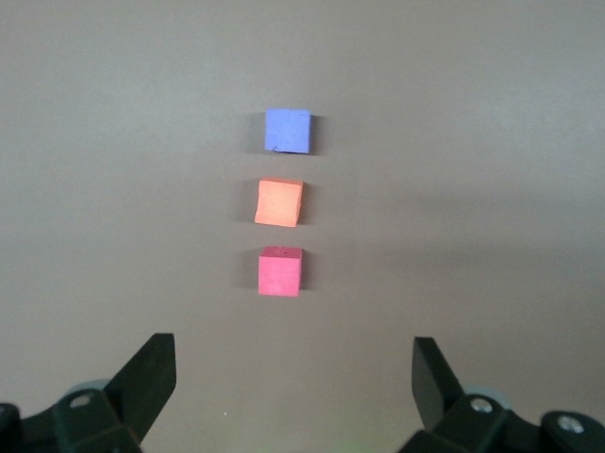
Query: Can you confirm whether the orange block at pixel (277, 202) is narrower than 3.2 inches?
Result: yes
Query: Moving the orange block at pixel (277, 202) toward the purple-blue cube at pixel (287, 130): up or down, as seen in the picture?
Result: up
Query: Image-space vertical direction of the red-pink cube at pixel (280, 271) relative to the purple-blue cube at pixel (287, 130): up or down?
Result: down
